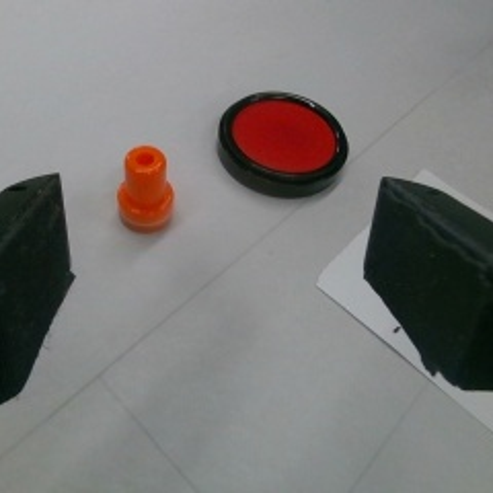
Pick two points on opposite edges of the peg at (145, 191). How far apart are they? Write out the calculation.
Physical size ~ 3.8 cm
Opposite edges: (145, 146), (145, 231)
Size in pixels = 231 - 146 = 85 px
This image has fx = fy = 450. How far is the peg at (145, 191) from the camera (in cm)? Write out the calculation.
Depth = focal length * physical size / size in pixels = 450 * 3.8 / 85 = 20.1 cm
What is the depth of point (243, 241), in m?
0.210
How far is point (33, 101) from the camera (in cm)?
25.1
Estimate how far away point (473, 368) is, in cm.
7.9
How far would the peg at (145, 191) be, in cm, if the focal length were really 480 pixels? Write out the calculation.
Depth = focal length * physical size / size in pixels = 480 * 3.8 / 85 = 21.5 cm
